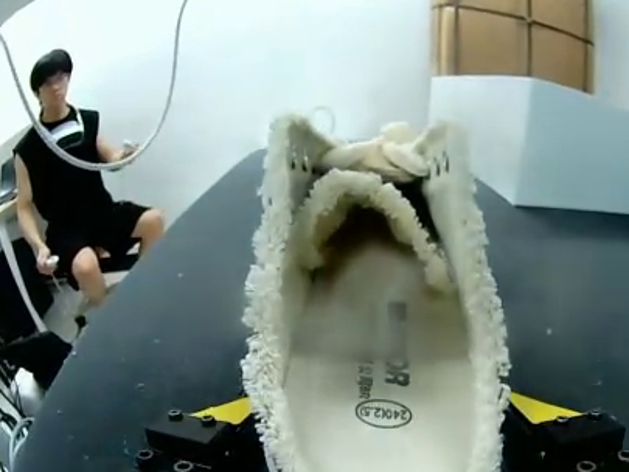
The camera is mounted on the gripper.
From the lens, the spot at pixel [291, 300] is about 11.3 cm away.
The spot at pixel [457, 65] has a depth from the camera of 114.7 cm.
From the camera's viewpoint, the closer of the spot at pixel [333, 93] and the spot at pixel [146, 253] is the spot at pixel [146, 253].
